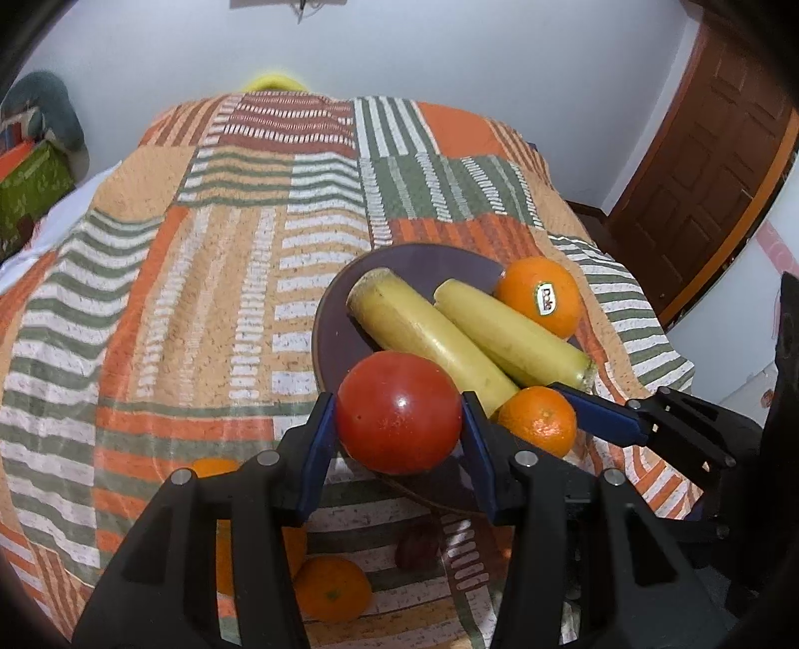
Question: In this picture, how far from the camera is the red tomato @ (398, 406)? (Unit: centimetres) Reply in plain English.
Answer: Relative to the camera, the red tomato @ (398, 406) sits at a depth of 9.4 cm.

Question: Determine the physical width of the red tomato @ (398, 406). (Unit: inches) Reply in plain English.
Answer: To grasp the red tomato @ (398, 406), the gripper must open about 1.7 in.

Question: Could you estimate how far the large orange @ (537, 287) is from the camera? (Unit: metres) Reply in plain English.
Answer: The estimated depth of the large orange @ (537, 287) from the camera is 0.178 m.

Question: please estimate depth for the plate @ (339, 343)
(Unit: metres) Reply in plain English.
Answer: The range from the camera to the plate @ (339, 343) is 0.163 m.

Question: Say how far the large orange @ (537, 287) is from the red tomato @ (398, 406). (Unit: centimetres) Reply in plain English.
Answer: Measured point to point, the large orange @ (537, 287) and the red tomato @ (398, 406) are 13.0 cm apart.

